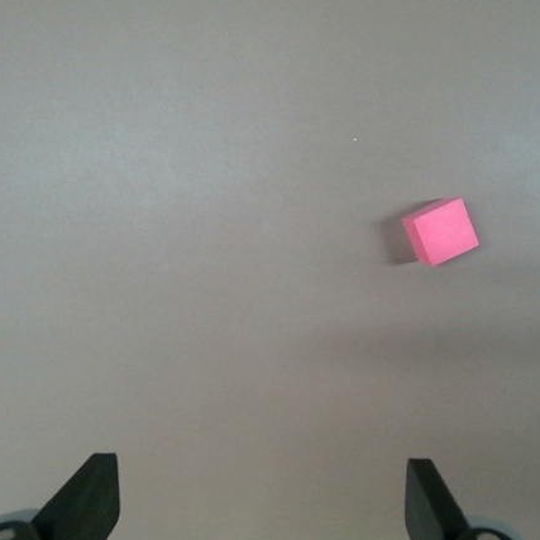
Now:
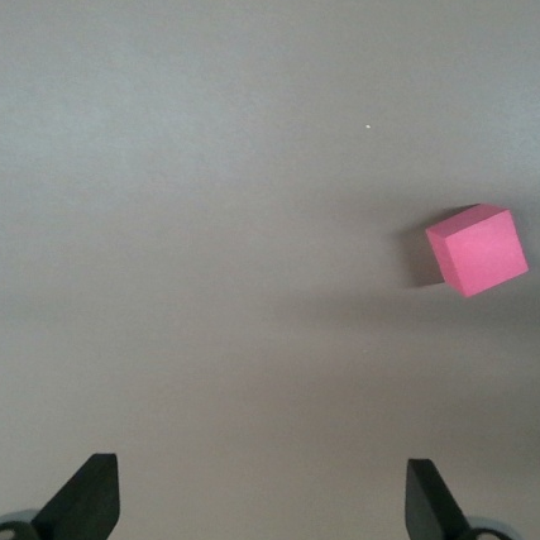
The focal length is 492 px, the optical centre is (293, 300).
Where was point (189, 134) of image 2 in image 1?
[217, 146]
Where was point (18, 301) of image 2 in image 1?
[78, 278]
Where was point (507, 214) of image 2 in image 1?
[461, 200]
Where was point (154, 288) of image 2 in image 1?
[187, 267]
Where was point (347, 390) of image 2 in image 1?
[342, 352]
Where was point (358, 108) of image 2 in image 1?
[346, 125]
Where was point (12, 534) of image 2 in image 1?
on the gripper
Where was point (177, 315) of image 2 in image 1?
[205, 289]
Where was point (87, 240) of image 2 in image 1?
[136, 229]
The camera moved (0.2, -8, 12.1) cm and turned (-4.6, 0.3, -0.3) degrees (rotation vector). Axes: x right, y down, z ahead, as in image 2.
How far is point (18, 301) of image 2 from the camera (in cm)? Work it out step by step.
Match in image 1: (78, 278)
Lens distortion: small
Corrected for the turn = (78, 278) rotated by (4.6, -0.3, 0.3) degrees = (74, 237)
Disparity in y = 237 - 301 = -64 px
Pixels from centre = 237 - 300 = -63 px
Depth = (focal length · move down - pixels from centre · move ahead) / disparity = (492 · (-8) - (-63) · 12.1) / (-64) = (-3936 - (-762.3)) / (-64) = -3173.7 / (-64) = 49.6 cm
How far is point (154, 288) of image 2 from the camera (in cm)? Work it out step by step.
Match in image 1: (187, 267)
Lens distortion: small
Corrected for the turn = (187, 267) rotated by (4.6, -0.3, 0.3) degrees = (184, 226)
Disparity in y = 226 - 288 = -62 px
Pixels from centre = 226 - 300 = -74 px
Depth = (focal length · move down - pixels from centre · move ahead) / disparity = (492 · (-8) - (-74) · 12.1) / (-62) = (-3936 - (-895.4)) / (-62) = -3040.6 / (-62) = 49.0 cm
